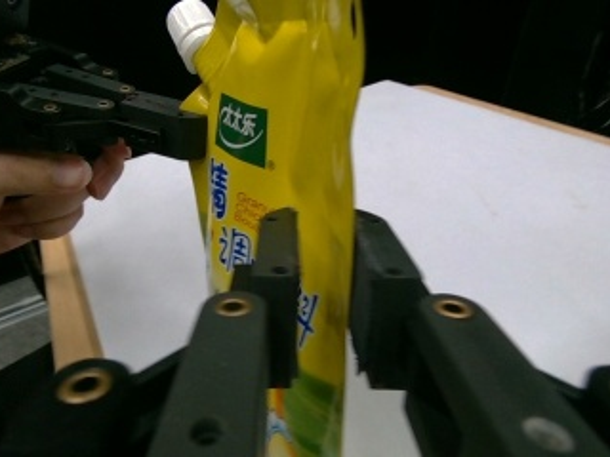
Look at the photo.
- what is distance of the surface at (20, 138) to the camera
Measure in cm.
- 17.6 centimetres from the camera.
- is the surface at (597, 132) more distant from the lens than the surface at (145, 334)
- Yes
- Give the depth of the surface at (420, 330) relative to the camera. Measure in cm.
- It's roughly 7.0 centimetres from the lens.
